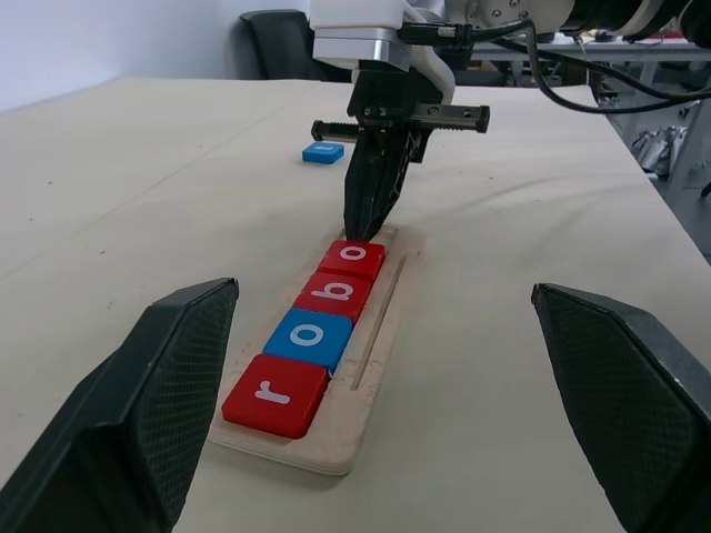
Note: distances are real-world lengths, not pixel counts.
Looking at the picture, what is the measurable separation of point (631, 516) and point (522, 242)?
0.768 feet

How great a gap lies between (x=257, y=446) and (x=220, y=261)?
14.8cm

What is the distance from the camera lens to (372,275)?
0.768 ft

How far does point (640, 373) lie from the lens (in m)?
0.066

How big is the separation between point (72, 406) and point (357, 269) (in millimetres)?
184

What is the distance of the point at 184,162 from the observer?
43.6 centimetres

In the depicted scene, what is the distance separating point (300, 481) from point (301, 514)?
0.012m

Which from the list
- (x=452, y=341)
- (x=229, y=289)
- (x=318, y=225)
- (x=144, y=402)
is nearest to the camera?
(x=144, y=402)

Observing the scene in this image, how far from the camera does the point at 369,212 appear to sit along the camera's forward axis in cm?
26.5

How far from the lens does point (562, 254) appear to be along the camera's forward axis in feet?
0.905

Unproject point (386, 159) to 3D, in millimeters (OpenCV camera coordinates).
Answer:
(18, -66, 263)

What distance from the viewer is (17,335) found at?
22.6 cm

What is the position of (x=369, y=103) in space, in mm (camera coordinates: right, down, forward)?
(8, -97, 255)

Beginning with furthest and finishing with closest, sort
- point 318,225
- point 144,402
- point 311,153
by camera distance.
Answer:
point 311,153 → point 318,225 → point 144,402

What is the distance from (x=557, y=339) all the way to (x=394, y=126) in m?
0.195

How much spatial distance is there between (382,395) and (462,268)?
0.108 meters

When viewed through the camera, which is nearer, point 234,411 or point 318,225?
point 234,411

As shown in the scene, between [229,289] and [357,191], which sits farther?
[357,191]

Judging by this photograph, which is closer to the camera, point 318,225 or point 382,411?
point 382,411

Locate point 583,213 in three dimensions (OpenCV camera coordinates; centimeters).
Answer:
(16.8, -4.1, 32.1)

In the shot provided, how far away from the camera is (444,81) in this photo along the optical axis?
266 mm

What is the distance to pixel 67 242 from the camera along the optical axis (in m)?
0.308

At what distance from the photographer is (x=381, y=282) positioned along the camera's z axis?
240 mm
